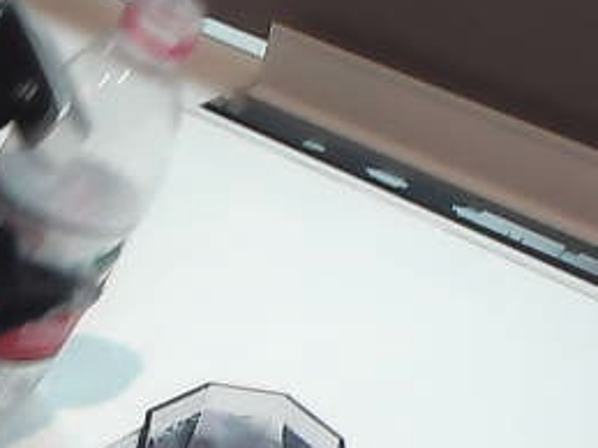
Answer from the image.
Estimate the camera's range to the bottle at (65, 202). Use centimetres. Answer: 41.5 centimetres
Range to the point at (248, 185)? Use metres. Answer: 0.799 metres
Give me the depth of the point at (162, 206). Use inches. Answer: 29.3 inches
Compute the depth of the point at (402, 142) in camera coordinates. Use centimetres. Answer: 91.1 centimetres
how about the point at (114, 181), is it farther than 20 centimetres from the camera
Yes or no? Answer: yes
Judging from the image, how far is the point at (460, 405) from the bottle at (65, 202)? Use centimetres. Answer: 29.3 centimetres
